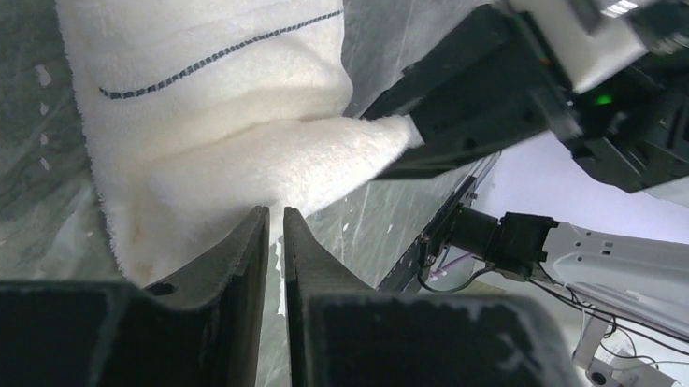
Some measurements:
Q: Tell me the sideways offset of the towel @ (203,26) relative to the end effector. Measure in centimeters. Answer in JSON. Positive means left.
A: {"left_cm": 2.9}
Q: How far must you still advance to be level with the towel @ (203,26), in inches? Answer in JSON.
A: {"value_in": 2.4}
